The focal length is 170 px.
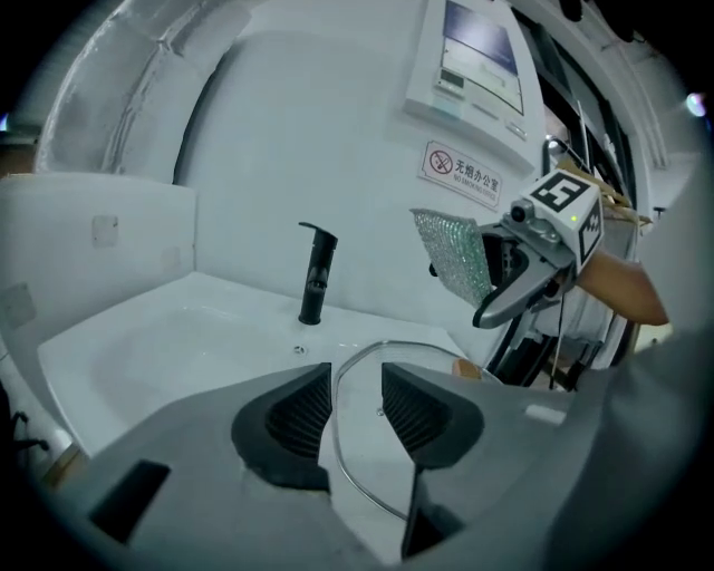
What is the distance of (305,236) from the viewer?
1.270 ft

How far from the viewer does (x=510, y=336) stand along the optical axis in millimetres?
432

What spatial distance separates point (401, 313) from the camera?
17.30 inches

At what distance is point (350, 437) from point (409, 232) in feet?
1.472

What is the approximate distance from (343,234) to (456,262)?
305mm

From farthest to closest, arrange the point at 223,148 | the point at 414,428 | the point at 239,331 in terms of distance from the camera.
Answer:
1. the point at 223,148
2. the point at 239,331
3. the point at 414,428

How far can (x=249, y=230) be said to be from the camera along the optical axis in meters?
0.377

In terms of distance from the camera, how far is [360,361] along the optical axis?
292mm

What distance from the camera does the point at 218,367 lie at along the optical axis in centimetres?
25.3

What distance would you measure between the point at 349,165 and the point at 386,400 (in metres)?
0.439

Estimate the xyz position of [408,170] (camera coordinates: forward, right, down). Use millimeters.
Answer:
(355, 124, -273)

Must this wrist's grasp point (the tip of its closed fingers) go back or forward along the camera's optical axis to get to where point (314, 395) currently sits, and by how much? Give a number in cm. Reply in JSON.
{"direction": "back", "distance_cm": 2.3}

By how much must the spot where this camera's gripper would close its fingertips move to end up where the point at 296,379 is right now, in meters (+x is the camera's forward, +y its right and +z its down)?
(-0.026, -0.042, 0.001)

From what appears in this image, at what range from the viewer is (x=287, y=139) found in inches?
12.89

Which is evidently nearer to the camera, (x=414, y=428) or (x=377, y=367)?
(x=414, y=428)

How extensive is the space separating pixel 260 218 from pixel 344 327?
13.16 inches

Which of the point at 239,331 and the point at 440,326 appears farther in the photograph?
the point at 440,326

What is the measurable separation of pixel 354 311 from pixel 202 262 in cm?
45.9

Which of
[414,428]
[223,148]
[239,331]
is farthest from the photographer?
[223,148]

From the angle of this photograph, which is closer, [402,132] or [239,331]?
[239,331]

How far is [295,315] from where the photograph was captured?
33.8 centimetres

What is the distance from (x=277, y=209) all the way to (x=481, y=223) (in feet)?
1.754

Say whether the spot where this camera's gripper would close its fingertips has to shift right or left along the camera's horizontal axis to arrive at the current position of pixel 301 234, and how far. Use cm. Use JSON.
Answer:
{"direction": "left", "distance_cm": 14.2}

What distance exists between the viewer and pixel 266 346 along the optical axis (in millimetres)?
287

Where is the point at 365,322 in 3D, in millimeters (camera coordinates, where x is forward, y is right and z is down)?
(377, 18, 92)

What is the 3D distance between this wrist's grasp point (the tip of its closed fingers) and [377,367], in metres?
0.227

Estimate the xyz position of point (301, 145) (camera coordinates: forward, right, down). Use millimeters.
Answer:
(334, -136, -335)
